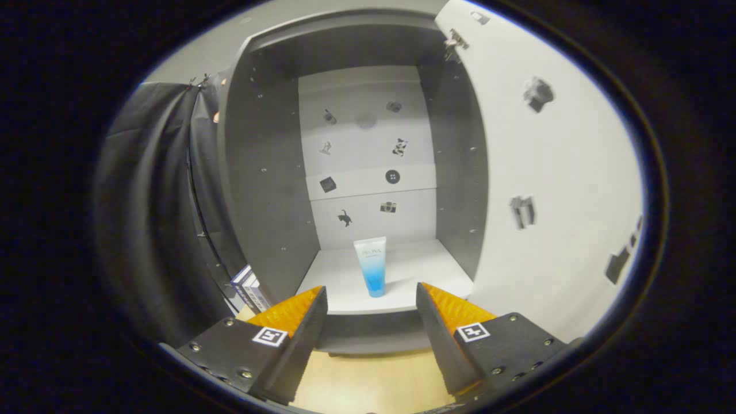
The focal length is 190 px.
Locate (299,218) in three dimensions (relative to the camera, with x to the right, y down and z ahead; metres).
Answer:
(-0.169, 0.011, 0.417)

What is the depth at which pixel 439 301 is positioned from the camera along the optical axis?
0.11m

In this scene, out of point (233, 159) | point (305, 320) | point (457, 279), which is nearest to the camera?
point (305, 320)

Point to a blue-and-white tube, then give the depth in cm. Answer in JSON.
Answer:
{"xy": [372, 267], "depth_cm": 27.7}

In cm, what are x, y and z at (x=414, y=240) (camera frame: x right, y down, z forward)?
(12.3, 8.6, 52.3)

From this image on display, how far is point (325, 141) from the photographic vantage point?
1.536 ft

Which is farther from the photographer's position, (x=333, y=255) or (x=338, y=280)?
(x=333, y=255)

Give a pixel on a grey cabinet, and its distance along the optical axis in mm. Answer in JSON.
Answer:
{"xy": [270, 190], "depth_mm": 300}

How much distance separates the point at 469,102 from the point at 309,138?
41.2cm

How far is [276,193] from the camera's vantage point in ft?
1.05

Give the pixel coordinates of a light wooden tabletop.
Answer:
[374,379]

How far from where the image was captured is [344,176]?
1.612ft

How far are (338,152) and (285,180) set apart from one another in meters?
0.18

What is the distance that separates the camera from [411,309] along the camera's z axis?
278 mm

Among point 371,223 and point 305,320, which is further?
point 371,223

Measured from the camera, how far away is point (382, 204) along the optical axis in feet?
1.67

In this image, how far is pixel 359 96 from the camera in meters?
0.44

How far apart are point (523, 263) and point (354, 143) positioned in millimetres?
476

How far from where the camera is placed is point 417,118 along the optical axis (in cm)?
45.0

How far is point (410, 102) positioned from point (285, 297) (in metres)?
0.62

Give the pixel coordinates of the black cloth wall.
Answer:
[149, 230]
